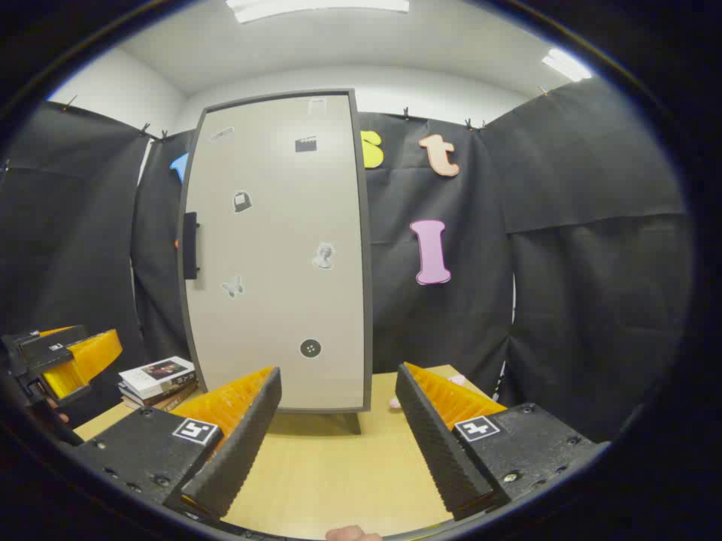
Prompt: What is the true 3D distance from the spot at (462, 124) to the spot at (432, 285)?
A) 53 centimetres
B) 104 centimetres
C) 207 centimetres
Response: B) 104 centimetres

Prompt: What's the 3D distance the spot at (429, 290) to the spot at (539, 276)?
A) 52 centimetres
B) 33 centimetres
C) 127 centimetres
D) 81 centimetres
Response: A) 52 centimetres

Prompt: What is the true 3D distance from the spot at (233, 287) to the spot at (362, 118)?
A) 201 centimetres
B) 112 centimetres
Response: B) 112 centimetres

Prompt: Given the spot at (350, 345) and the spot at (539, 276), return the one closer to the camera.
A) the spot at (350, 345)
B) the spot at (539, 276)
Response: A) the spot at (350, 345)

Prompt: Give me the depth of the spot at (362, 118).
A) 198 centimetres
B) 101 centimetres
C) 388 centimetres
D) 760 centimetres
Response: B) 101 centimetres

